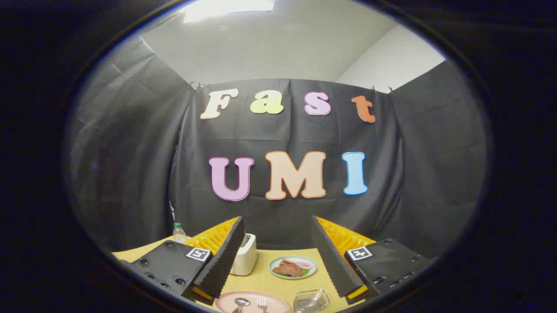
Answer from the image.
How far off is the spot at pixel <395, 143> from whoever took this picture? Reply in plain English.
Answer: The distance between the lens and the spot at pixel <395, 143> is 31.6 inches.
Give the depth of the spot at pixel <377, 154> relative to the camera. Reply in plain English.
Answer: The spot at pixel <377, 154> is at a depth of 32.6 inches.
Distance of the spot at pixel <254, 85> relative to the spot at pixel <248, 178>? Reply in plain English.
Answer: Taking depth into account, the spot at pixel <248, 178> and the spot at pixel <254, 85> are 32.2 inches apart.
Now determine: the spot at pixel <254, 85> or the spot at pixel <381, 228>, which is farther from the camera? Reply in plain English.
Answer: Of the spot at pixel <254, 85> and the spot at pixel <381, 228>, the more remote from the camera is the spot at pixel <254, 85>.
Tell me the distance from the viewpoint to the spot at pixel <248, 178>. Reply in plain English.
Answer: Seen from the camera, the spot at pixel <248, 178> lies at a depth of 31.9 inches.
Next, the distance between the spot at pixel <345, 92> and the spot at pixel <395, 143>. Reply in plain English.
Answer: Taking depth into account, the spot at pixel <345, 92> and the spot at pixel <395, 143> are 23.5 inches apart.
